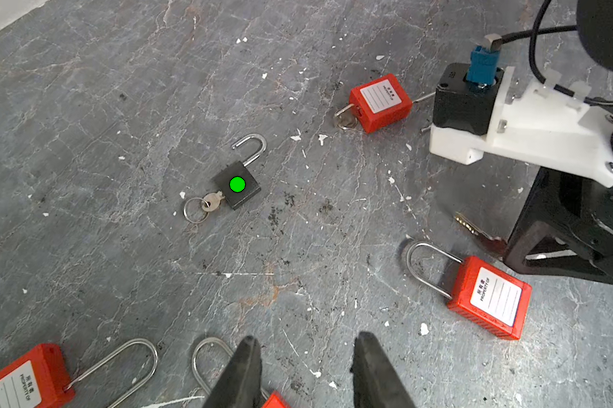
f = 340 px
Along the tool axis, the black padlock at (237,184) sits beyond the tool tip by 18.8 centimetres.
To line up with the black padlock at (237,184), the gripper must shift left.
